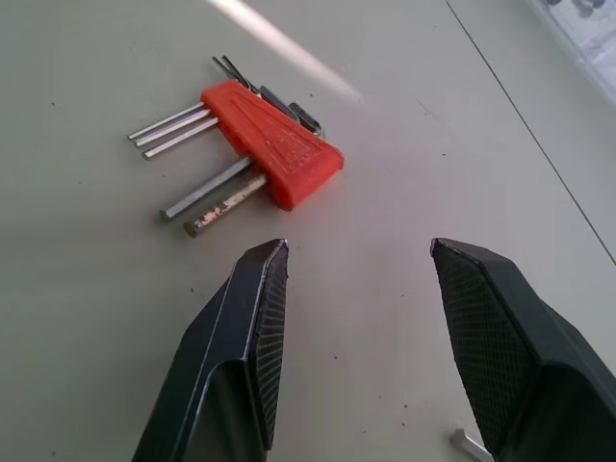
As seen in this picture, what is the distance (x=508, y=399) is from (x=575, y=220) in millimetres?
188

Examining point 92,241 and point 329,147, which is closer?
point 92,241

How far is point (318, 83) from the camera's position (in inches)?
6.44

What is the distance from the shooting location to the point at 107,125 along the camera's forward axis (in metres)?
0.112

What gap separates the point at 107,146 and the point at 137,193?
0.018 metres

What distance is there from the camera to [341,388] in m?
0.098

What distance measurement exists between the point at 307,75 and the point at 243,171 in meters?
0.064

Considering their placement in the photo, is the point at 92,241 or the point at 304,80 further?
the point at 304,80

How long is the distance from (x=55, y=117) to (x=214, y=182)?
0.048 m

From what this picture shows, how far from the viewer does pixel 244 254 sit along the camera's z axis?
97mm

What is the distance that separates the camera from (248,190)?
121 mm

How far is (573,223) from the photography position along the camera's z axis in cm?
20.5

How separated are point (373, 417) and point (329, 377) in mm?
17

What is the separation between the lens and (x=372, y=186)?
0.147 meters

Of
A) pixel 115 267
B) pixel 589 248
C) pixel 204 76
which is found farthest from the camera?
pixel 589 248

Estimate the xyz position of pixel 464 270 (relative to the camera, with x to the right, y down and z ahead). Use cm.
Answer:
(3.4, 0.8, 8.0)

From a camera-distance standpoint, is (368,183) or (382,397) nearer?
(382,397)

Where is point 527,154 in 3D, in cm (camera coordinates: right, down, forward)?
(13.0, -4.5, 21.9)

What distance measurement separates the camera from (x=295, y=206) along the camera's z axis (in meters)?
0.126

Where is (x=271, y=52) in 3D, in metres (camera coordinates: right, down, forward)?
(-0.014, -0.075, 0.159)

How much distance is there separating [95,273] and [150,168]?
36mm

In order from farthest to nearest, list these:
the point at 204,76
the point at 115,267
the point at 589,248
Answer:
the point at 589,248 > the point at 204,76 > the point at 115,267

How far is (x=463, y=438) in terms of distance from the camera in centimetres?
11.1
